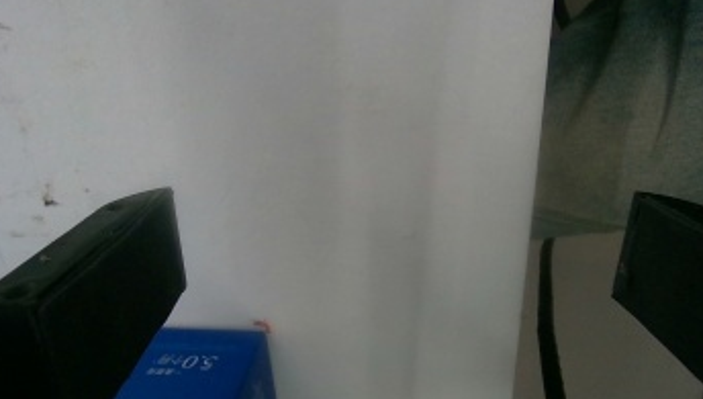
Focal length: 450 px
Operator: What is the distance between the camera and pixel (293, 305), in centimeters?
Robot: Approx. 25.2 centimeters.
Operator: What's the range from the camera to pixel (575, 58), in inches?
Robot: Approx. 13.2 inches.
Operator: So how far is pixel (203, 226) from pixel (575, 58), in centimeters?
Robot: Approx. 29.5 centimeters.
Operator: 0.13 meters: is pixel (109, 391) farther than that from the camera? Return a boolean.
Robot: False
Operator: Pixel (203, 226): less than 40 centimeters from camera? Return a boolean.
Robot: True
